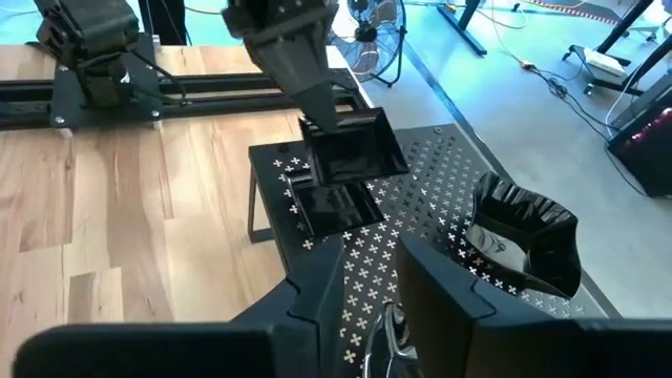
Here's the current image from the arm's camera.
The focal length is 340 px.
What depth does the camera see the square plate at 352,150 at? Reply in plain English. About 0.254 m from the camera.
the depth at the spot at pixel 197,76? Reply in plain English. Looks like 0.533 m.
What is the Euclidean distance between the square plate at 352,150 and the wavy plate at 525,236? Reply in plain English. That's roughly 0.163 m.
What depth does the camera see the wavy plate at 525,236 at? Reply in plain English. About 0.283 m.
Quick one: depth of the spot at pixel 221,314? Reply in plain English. Somewhere near 0.348 m.
